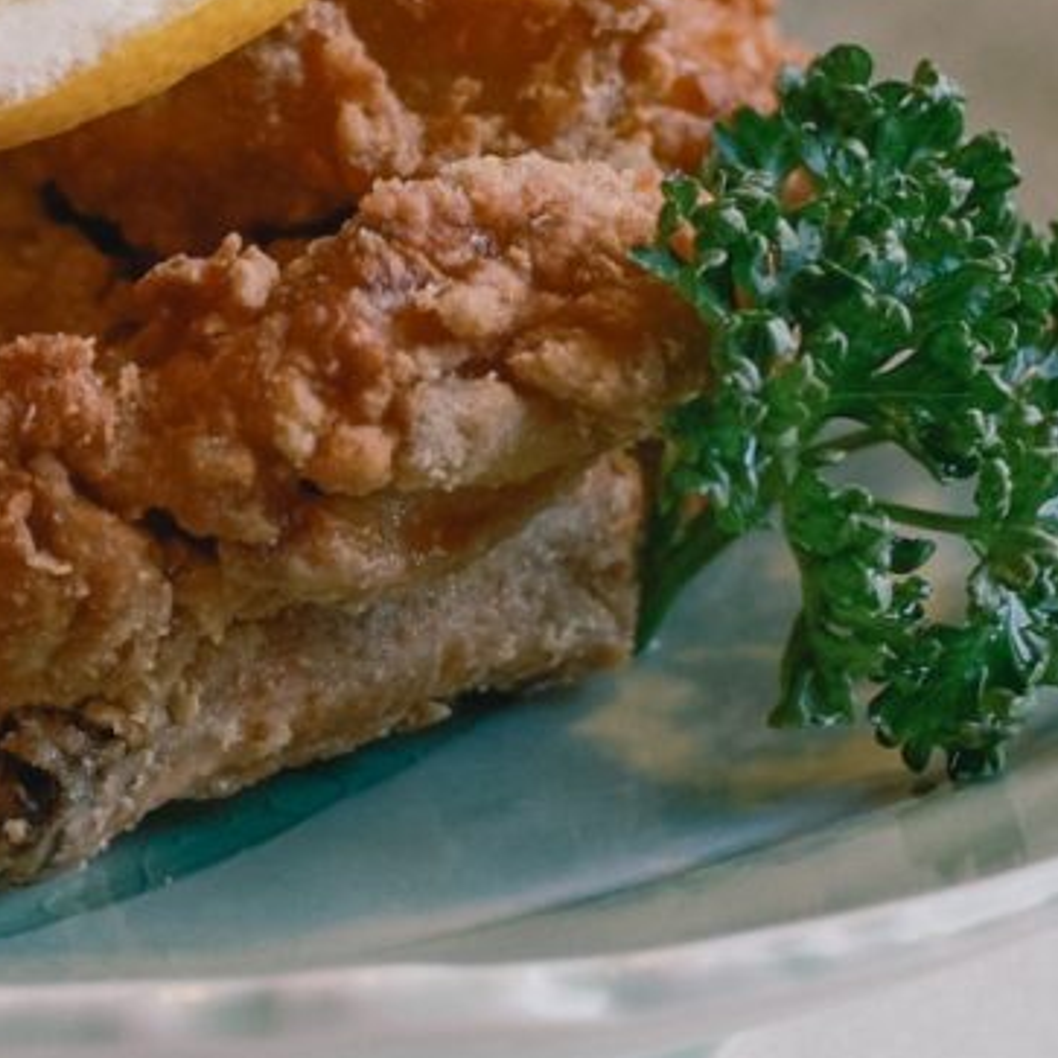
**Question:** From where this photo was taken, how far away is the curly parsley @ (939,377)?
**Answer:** 0.450 m.

